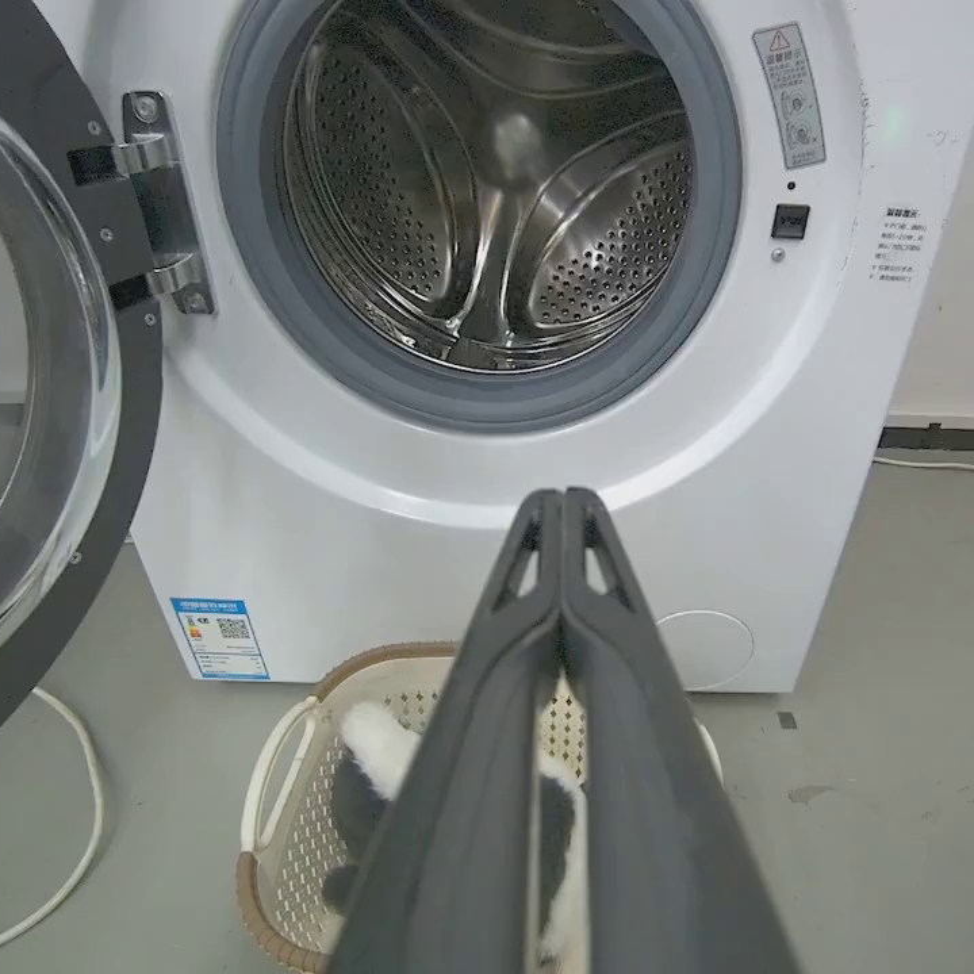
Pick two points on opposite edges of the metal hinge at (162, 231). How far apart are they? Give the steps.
True span ≈ 13.8 cm
Endpoints: (131, 92), (181, 310)
Span in pixels = √((181 − 131)² + (310 − 92)²) = 224 px
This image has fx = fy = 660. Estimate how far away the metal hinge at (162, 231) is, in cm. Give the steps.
Depth = focal length × true span ÷ span in pixels = 660 × 13.8 ÷ 224 = 40.7 cm
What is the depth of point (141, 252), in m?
0.406
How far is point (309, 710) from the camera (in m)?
0.492
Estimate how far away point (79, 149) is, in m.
0.355
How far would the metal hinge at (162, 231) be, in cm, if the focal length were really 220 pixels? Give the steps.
Depth = focal length × true span ÷ span in pixels = 220 × 13.8 ÷ 224 = 13.6 cm
